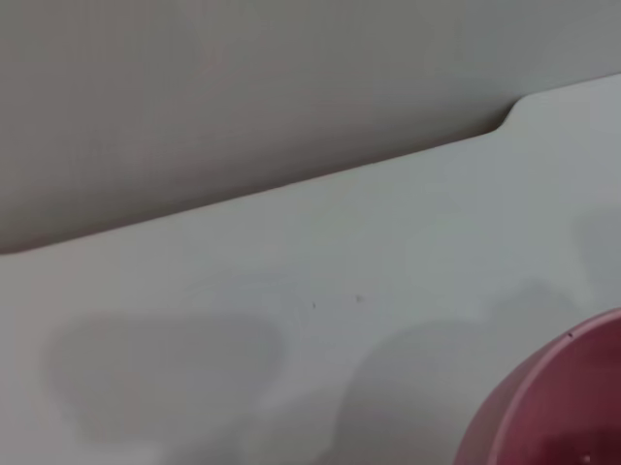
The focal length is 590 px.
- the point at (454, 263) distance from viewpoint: 32.2 centimetres.
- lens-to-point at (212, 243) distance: 30.2 centimetres.
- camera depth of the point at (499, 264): 32.7 centimetres.
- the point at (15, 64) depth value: 22.9 centimetres.
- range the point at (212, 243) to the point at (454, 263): 13.1 centimetres.
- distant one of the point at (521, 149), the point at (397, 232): The point at (521, 149).
